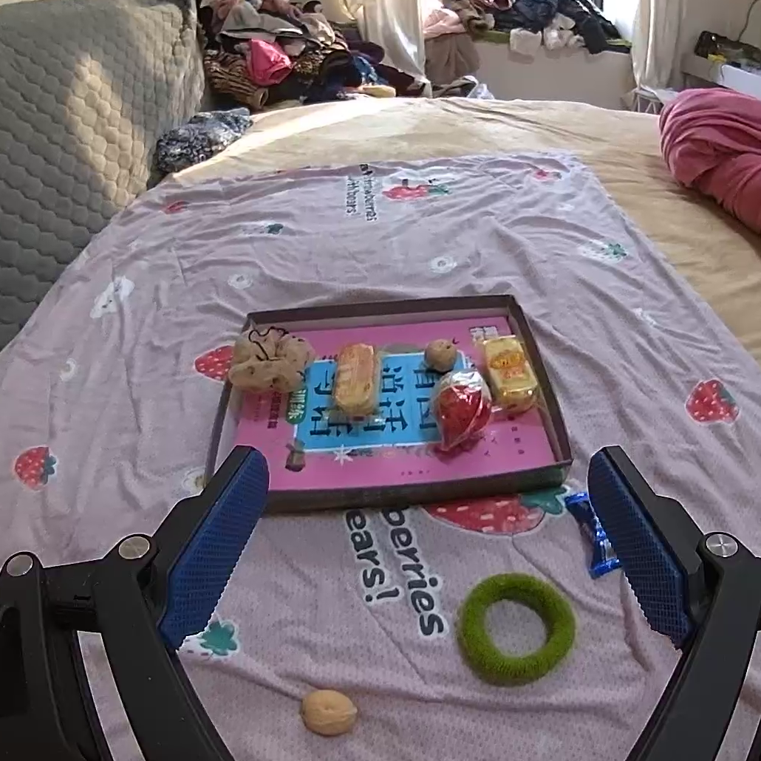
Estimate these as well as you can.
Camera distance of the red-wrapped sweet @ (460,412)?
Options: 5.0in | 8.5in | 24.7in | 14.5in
14.5in
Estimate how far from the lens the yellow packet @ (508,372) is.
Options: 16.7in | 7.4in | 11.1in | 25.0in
16.7in
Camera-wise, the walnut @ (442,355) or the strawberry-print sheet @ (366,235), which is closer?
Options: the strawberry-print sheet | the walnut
the walnut
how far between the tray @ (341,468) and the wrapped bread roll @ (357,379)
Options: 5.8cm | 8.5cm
8.5cm
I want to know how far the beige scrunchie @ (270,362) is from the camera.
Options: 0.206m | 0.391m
0.391m
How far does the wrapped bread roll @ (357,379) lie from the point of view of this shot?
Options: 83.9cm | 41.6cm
41.6cm
